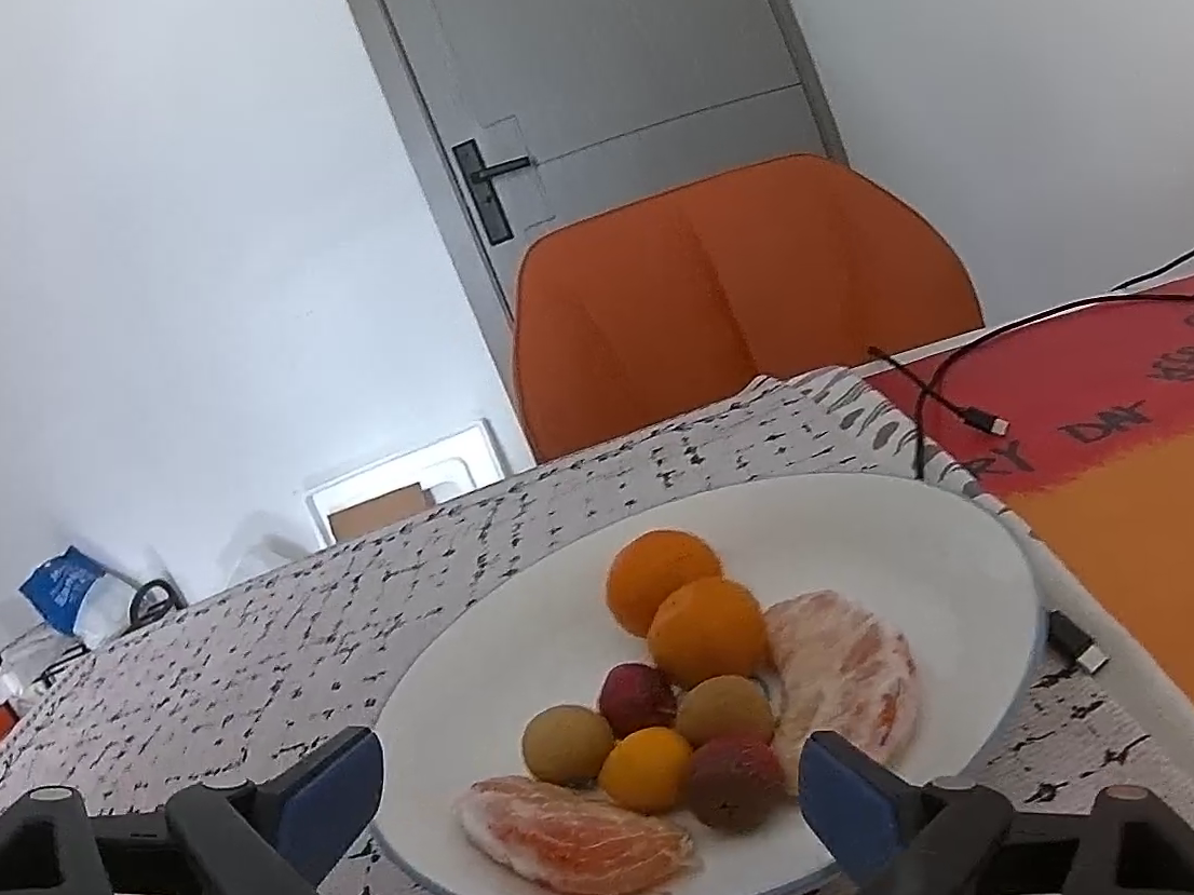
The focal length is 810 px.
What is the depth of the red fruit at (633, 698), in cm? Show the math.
Real size ≈ 2.3 cm
Edge pixels: (598, 706), (672, 690)
Size in pixels = √((672 − 598)² + (706 − 690)²) = 76 px
Distance = focal length × real size ÷ size in pixels = 810 × 2.3 ÷ 76 = 24.5 cm
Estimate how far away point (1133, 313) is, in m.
0.440
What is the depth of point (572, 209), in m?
1.587
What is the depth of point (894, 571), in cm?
24.6
